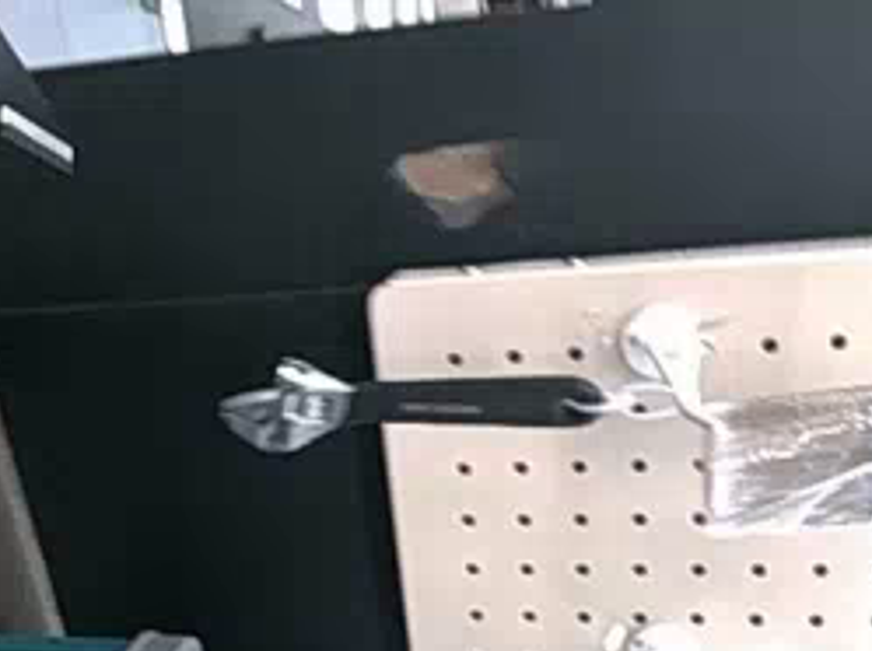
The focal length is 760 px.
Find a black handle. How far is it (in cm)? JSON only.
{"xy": [527, 400], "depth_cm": 28.5}
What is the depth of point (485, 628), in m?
0.421
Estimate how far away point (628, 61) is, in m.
0.369
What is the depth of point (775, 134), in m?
0.368
